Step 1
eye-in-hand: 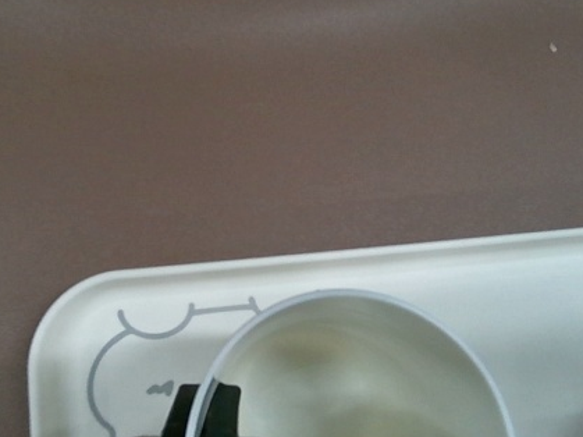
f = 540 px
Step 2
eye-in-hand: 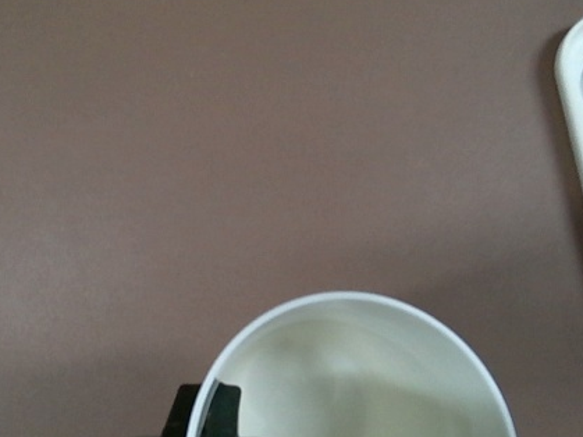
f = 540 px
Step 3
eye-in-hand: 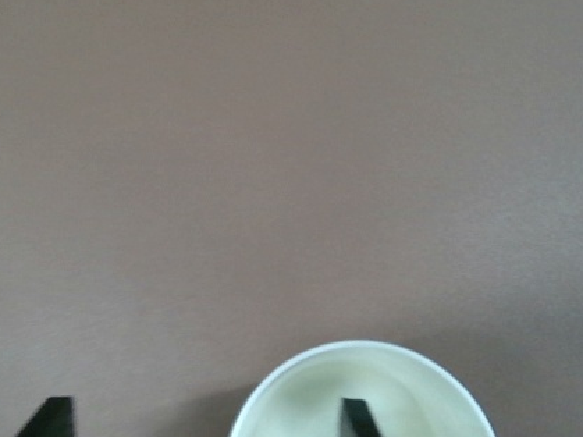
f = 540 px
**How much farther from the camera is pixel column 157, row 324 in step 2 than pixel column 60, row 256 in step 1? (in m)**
0.125 meters.

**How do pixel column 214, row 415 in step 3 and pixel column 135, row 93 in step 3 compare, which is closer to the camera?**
Pixel column 214, row 415 in step 3.

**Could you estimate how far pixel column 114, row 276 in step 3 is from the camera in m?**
0.245 meters.

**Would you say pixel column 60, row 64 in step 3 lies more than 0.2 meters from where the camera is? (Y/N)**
Y.

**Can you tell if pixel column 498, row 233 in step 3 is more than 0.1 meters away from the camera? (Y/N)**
Y.

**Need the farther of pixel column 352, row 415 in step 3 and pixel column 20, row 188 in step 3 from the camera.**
Pixel column 20, row 188 in step 3.

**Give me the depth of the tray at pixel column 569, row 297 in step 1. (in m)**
0.237 meters.

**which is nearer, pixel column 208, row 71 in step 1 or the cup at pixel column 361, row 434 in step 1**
The cup at pixel column 361, row 434 in step 1.

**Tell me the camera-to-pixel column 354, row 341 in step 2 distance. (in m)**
0.193 meters.

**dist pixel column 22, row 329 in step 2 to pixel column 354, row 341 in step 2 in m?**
0.228 meters.

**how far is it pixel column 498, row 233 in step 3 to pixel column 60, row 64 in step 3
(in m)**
0.232 meters.

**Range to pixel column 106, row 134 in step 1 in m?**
0.214 meters.

